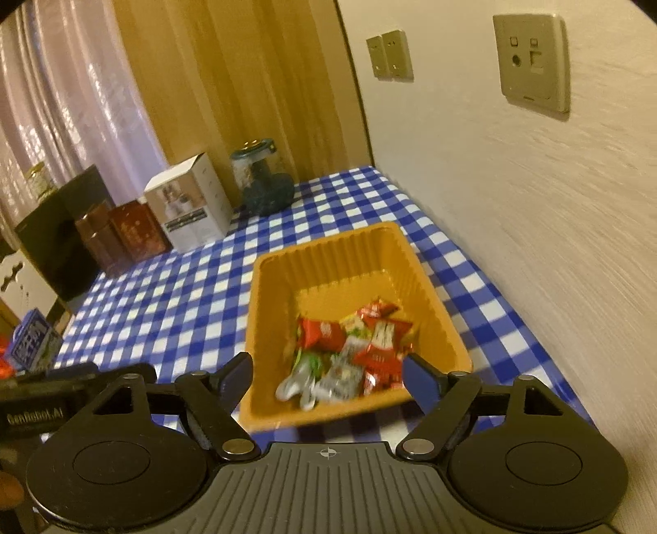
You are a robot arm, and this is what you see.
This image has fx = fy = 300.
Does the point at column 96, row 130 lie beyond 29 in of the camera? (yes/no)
Yes.
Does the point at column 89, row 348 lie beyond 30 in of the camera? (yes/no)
No.
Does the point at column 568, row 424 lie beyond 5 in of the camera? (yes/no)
No.
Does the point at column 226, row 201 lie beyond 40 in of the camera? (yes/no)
No.
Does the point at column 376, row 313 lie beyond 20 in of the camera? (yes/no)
No.
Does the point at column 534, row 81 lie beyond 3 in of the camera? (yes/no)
Yes.
